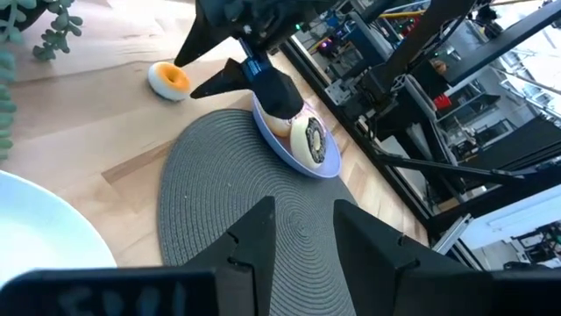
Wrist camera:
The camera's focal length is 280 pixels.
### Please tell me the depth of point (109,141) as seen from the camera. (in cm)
~25.3 centimeters

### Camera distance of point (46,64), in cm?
~25.0 centimeters

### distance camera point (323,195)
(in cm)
~45.1 centimeters

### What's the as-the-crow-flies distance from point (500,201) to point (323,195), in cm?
~40.4 centimeters

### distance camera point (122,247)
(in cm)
~21.2 centimeters

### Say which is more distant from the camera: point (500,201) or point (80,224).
point (500,201)

